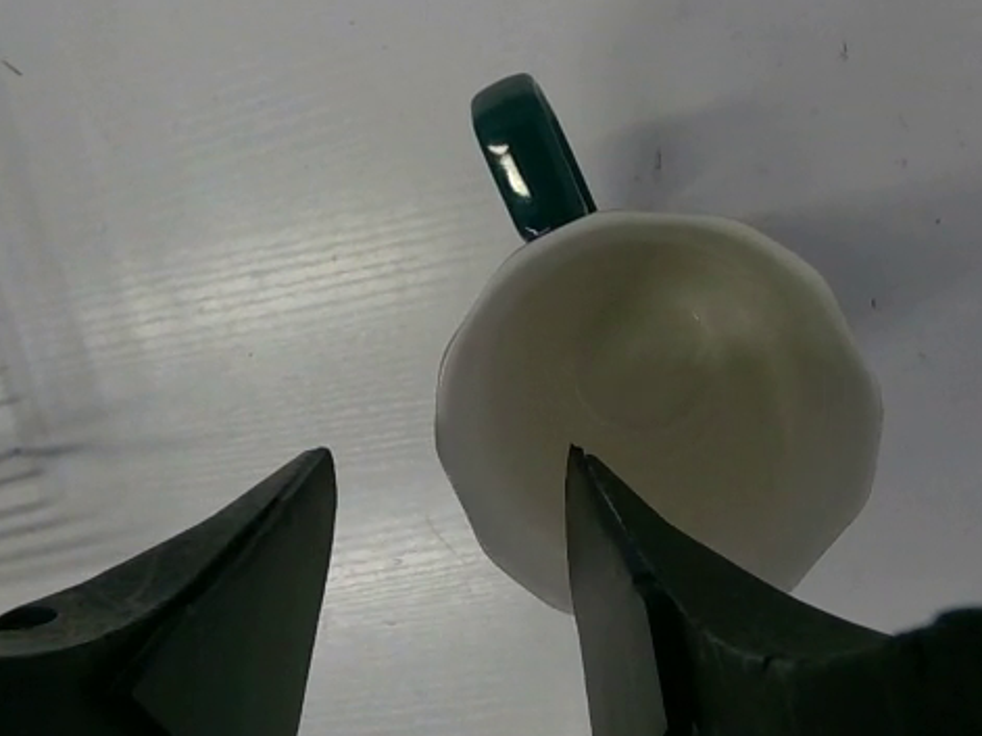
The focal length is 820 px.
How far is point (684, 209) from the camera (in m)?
0.259
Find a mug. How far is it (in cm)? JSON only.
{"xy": [674, 345], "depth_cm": 23.2}
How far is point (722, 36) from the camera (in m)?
0.250
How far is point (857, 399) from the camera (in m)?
0.146
